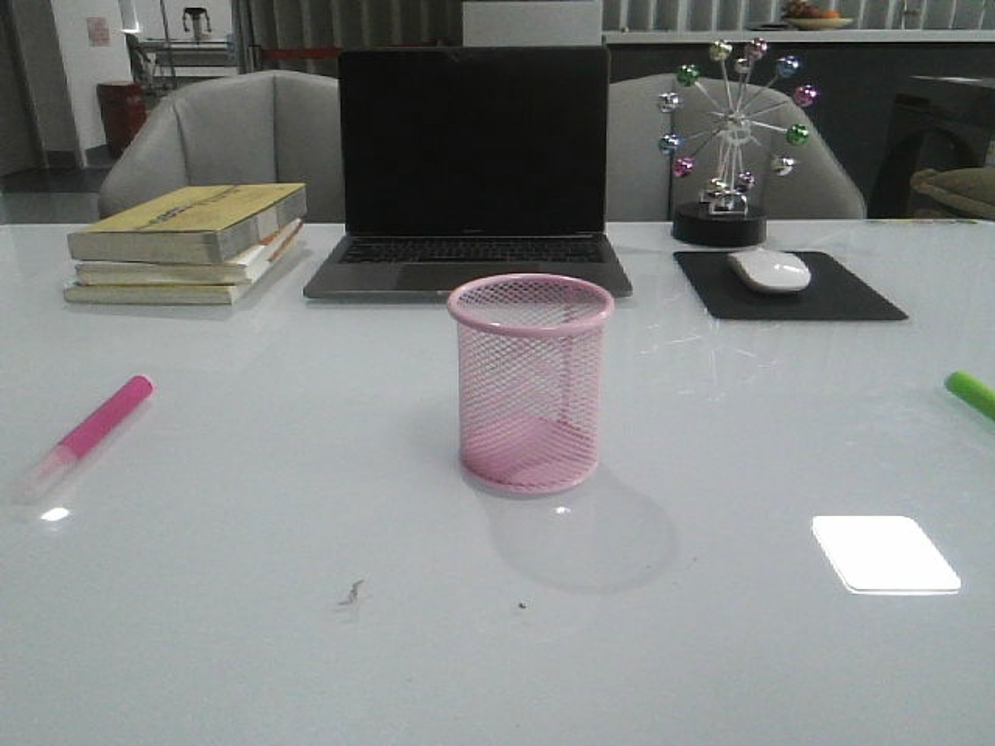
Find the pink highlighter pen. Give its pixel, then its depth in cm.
(137, 390), 50.5 cm
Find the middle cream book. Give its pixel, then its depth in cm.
(247, 264), 70.4 cm
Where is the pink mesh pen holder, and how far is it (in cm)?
(530, 345), 38.0 cm
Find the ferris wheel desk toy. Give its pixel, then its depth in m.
(723, 216), 0.857 m
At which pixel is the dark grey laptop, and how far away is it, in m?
(459, 167), 0.873 m
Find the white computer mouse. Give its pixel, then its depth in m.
(771, 271), 0.694 m
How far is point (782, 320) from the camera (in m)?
0.642
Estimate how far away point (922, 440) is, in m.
0.461
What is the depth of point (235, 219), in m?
0.713
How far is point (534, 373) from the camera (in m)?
0.386
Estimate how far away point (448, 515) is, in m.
0.399
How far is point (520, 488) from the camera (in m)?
0.411
